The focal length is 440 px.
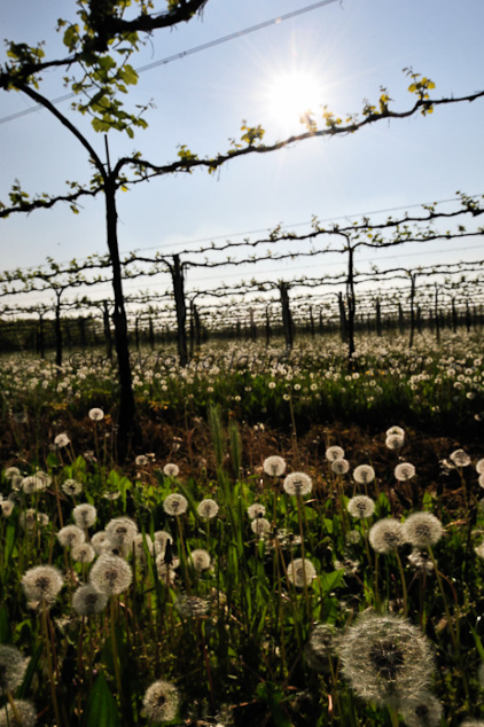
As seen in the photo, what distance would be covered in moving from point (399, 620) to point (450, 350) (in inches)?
578

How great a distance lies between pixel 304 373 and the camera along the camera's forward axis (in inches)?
399

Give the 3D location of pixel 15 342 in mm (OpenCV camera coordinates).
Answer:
(-32897, -3057, 64594)

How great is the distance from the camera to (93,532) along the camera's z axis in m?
2.84

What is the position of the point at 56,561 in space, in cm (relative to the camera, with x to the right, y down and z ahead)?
(-98, 105, 237)

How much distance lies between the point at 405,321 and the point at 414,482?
7163cm

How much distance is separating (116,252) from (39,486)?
14.9 feet

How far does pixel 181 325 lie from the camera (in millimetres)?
13961

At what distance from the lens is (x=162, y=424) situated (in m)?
7.35

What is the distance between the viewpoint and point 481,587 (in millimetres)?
2071

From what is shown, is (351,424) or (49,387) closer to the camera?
(351,424)

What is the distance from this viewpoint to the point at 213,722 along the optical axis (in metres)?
1.23

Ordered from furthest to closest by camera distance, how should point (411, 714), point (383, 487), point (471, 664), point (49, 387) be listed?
1. point (49, 387)
2. point (383, 487)
3. point (471, 664)
4. point (411, 714)

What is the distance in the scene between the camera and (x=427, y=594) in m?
2.10

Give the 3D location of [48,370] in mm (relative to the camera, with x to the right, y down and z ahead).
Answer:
(-5224, 207, 12019)

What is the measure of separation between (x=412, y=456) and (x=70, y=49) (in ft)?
19.8

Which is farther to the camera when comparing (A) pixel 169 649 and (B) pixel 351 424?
(B) pixel 351 424

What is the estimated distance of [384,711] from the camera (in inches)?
45.3

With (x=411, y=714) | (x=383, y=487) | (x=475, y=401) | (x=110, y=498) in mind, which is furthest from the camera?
(x=475, y=401)

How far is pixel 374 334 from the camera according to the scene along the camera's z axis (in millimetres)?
46743

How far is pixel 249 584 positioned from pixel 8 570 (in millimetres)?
1203

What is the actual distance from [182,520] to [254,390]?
566 centimetres
